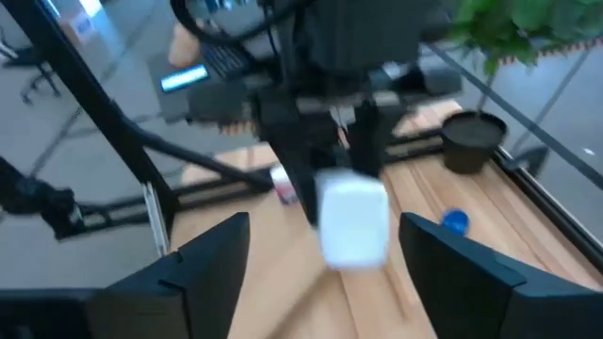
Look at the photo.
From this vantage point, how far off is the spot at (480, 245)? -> 0.080 m
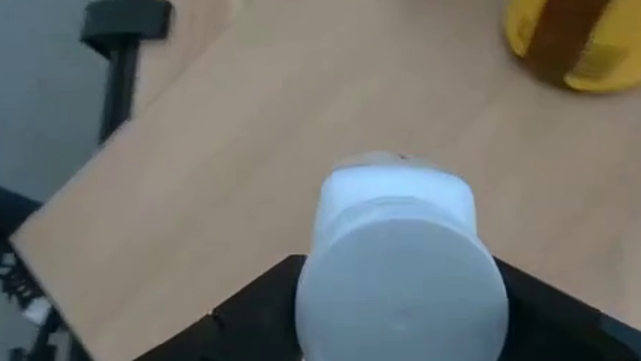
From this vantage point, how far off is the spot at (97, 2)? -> 0.306 m
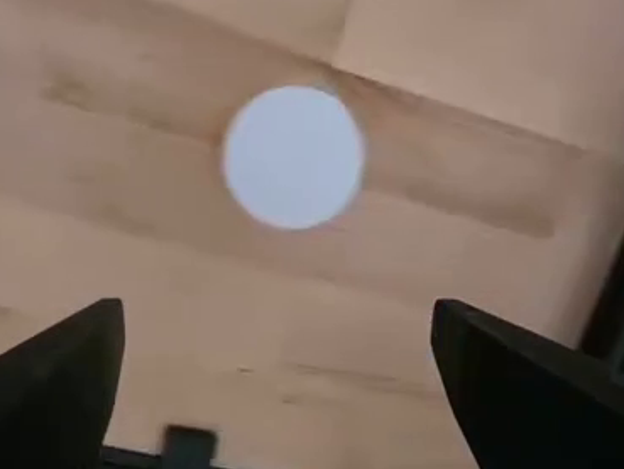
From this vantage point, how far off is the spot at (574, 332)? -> 0.294 m
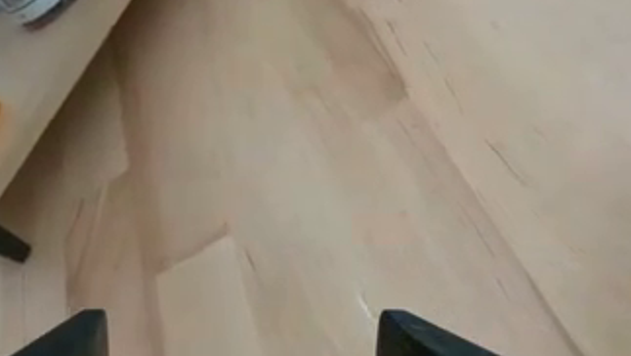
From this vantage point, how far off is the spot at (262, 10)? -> 0.364 m
